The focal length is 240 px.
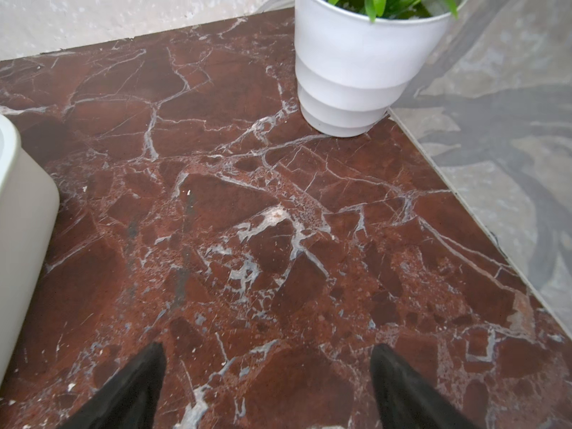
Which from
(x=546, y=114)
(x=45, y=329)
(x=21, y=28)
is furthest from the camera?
(x=21, y=28)

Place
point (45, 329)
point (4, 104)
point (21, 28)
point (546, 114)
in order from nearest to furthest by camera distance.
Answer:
point (45, 329), point (546, 114), point (4, 104), point (21, 28)

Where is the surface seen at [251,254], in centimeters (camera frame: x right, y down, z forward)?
(-3.1, 3.3, 20.8)

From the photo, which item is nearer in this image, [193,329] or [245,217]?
[193,329]

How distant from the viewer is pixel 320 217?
0.759 ft

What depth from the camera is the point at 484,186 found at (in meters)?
0.267

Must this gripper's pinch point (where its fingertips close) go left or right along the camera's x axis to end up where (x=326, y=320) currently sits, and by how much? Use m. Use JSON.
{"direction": "right", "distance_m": 0.039}

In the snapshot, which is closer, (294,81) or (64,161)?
(64,161)

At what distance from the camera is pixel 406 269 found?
0.217 m

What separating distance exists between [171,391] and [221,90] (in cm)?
29.6

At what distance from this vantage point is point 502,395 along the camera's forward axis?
0.182 metres

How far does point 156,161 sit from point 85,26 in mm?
266

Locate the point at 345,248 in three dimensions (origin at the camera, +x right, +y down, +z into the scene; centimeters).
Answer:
(5.1, 2.8, 22.0)

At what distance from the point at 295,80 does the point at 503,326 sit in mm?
313

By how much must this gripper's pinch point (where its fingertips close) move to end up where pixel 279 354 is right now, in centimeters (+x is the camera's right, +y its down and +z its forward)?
(0.3, 4.5, 8.3)

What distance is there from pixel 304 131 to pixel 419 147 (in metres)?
0.128

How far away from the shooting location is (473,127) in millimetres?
283

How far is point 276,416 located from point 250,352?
0.040 metres

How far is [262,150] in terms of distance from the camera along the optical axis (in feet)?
0.858

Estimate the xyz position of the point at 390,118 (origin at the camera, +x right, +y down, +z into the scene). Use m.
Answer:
(0.122, -0.106, 0.300)

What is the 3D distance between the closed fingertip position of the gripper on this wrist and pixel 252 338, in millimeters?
94

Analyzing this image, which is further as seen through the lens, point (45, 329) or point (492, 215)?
point (492, 215)

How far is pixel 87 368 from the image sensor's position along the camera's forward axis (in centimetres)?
15.9

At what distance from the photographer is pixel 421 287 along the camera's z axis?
0.693ft

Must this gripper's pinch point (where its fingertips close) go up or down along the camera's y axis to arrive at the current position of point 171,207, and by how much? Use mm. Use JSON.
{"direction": "up", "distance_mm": 57}

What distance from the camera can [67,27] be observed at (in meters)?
0.316

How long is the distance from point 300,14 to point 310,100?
7.0 centimetres
